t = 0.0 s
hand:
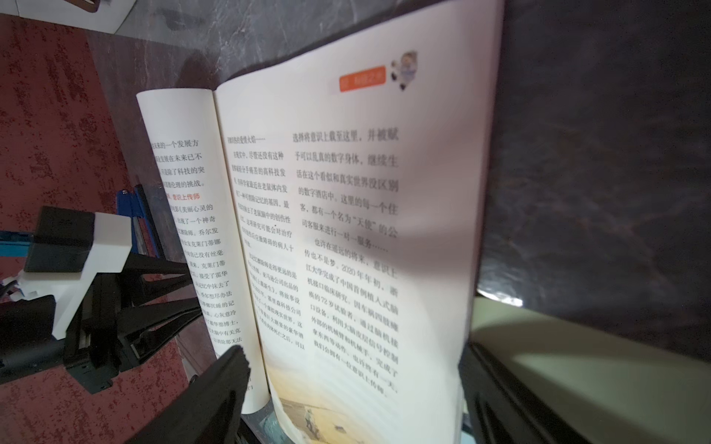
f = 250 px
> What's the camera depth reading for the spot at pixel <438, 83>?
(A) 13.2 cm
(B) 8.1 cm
B
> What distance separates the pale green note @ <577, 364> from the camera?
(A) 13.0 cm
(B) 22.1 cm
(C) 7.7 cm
C
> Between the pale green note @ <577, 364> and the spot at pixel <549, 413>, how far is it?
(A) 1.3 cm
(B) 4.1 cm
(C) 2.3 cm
C
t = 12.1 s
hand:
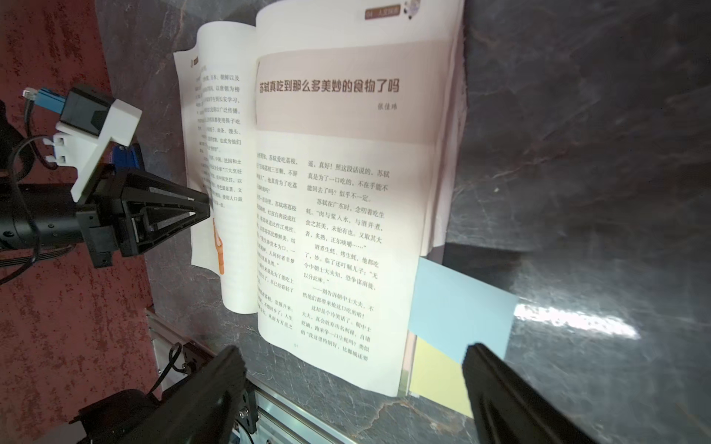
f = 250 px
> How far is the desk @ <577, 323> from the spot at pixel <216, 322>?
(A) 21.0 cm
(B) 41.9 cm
B
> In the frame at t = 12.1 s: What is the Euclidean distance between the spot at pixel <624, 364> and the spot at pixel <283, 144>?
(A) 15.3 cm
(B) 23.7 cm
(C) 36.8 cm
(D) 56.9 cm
B
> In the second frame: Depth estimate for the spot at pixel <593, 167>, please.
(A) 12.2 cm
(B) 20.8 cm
A
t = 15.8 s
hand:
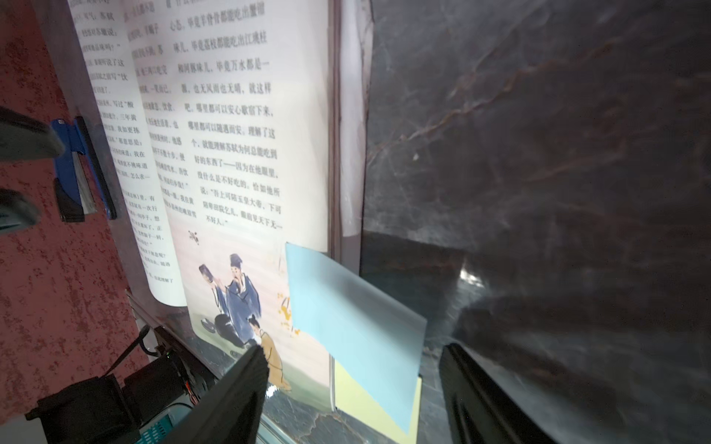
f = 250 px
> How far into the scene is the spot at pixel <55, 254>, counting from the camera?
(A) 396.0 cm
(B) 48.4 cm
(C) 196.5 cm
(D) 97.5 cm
B
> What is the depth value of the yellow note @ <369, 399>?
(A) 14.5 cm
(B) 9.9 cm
A
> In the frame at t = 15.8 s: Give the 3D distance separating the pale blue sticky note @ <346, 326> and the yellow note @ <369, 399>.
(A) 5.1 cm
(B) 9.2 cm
A
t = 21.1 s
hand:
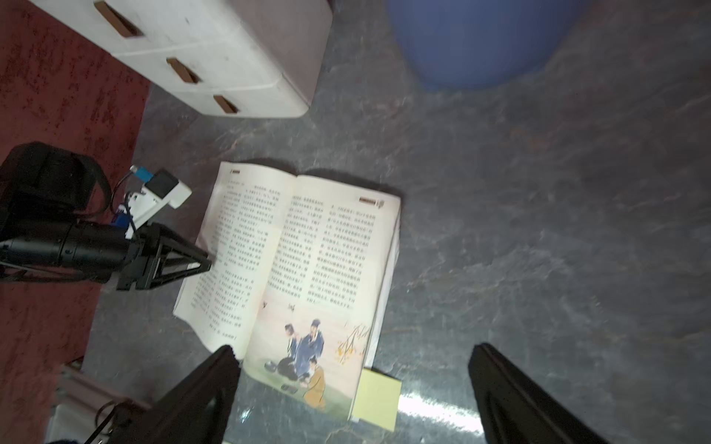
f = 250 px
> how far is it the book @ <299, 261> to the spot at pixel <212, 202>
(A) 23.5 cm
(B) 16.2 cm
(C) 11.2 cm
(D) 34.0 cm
A
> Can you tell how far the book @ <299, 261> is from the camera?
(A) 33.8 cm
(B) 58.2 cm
A
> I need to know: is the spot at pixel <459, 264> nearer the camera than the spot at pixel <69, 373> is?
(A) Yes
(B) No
A
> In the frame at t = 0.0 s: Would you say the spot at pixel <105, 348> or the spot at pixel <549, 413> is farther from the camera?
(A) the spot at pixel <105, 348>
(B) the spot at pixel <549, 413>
A
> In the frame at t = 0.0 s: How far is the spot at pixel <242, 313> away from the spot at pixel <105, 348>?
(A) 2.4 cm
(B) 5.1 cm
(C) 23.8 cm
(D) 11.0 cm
D
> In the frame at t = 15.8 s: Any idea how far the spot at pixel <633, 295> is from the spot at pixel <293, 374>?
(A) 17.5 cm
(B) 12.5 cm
A
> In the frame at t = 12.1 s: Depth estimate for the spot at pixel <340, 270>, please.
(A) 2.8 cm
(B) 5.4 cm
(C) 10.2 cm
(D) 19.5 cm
D
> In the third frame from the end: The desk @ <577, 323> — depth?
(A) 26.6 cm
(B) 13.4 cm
B
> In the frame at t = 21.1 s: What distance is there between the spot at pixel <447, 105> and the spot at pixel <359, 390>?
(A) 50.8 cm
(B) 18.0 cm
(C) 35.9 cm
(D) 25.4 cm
C
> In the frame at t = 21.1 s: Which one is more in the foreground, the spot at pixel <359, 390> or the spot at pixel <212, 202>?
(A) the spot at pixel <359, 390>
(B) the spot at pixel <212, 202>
A
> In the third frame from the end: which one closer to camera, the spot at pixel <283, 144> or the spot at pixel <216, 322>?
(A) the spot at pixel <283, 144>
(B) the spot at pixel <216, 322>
A
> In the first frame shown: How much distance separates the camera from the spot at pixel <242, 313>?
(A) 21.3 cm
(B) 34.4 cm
A
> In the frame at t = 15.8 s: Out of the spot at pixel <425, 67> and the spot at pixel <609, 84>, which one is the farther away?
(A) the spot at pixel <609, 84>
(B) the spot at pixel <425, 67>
B
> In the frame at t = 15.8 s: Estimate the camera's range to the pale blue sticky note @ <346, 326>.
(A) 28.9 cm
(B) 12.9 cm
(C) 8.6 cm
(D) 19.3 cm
B
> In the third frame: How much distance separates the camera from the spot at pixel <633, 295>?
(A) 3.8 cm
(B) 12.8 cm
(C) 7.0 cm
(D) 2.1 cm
C
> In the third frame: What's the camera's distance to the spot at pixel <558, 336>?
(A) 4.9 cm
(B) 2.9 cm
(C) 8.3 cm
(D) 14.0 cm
C
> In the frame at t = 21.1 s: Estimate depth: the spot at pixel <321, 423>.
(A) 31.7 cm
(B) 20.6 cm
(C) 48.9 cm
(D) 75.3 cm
A
